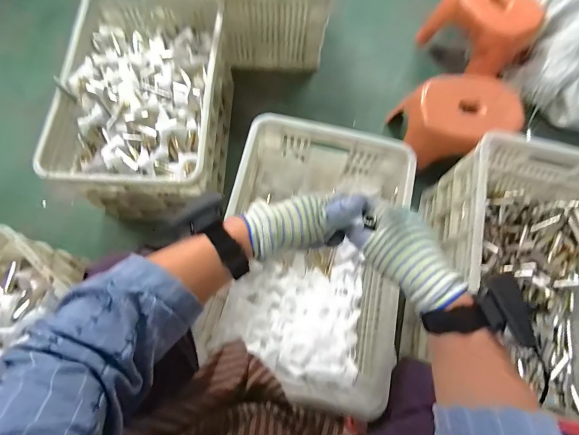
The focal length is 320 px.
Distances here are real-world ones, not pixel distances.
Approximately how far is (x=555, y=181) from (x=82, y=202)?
1217mm

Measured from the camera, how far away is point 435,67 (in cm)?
121.7

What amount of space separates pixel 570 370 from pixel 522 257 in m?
0.25

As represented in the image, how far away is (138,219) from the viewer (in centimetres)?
89.5

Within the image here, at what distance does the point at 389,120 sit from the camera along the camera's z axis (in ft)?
3.40

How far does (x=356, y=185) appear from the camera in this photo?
831mm

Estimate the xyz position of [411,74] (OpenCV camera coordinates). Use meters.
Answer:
(0.403, -0.473, 1.088)

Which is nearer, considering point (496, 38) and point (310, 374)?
point (310, 374)

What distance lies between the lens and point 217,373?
0.50m

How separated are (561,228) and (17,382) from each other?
103.6cm

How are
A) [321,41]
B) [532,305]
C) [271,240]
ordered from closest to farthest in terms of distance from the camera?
[271,240] → [532,305] → [321,41]

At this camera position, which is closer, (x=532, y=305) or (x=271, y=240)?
(x=271, y=240)

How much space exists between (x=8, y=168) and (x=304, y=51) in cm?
108.2

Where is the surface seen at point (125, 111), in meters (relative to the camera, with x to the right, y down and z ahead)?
(-0.366, -0.235, 0.702)

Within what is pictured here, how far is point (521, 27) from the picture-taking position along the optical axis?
0.96m

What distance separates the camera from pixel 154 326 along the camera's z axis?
313mm

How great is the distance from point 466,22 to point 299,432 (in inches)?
44.46

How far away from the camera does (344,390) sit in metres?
0.69

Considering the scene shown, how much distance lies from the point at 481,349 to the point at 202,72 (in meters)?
0.76

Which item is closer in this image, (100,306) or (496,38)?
(100,306)

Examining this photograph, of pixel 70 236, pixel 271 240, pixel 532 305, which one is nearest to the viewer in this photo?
pixel 271 240

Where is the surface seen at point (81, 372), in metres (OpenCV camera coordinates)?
(-0.177, 0.131, 0.267)

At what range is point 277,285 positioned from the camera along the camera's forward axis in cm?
79.0
